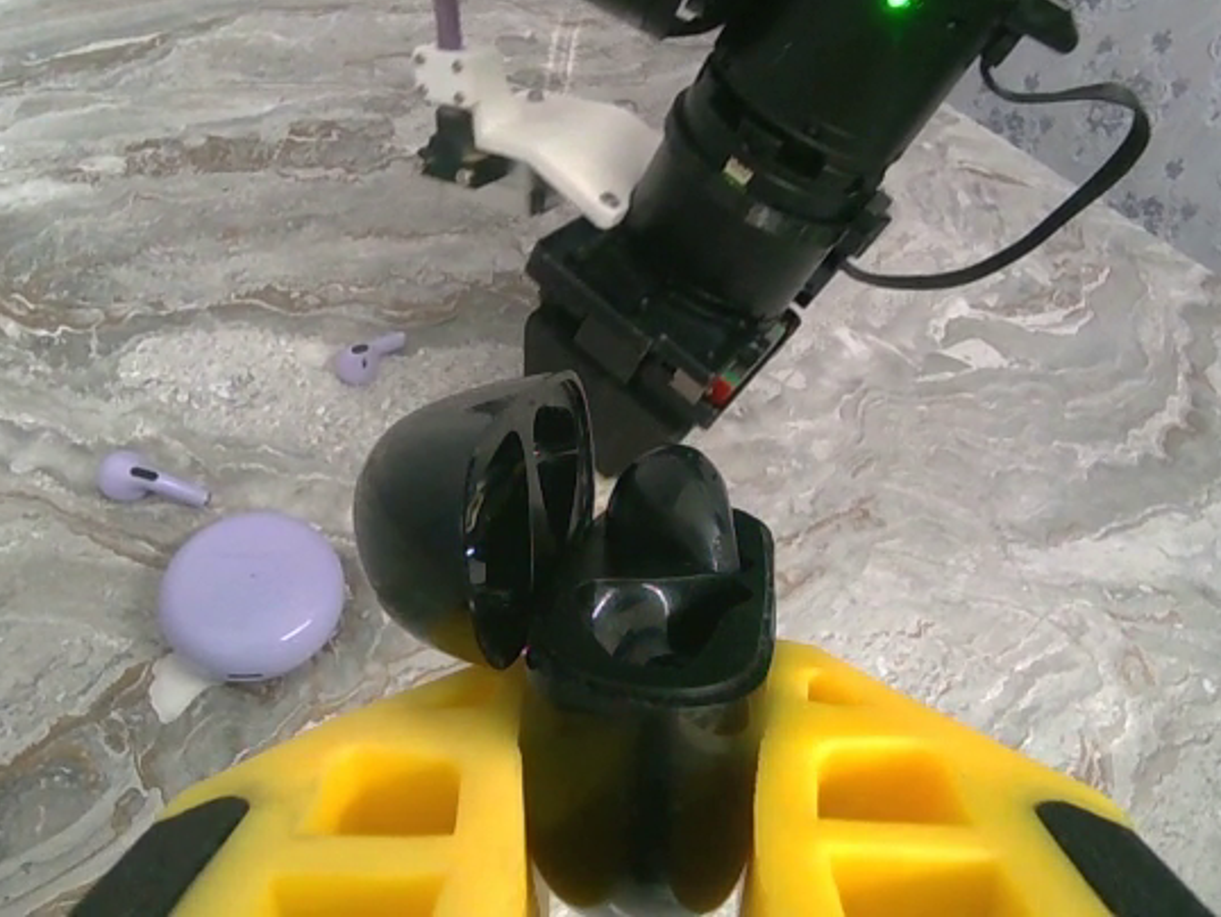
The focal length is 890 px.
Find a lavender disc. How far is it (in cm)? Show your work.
Position in the image: (250, 595)
Opposite edges: (157, 595), (343, 595)
Apparent span = 343 − 157 = 186 px
True span ≈ 5.0 cm
Depth = focal length × true span ÷ apparent span = 890 × 5.0 ÷ 186 = 23.9 cm
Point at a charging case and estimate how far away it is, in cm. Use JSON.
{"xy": [647, 623], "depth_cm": 7.2}
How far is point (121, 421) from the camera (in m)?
0.293
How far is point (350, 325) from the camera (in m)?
0.347
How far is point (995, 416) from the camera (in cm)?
40.8
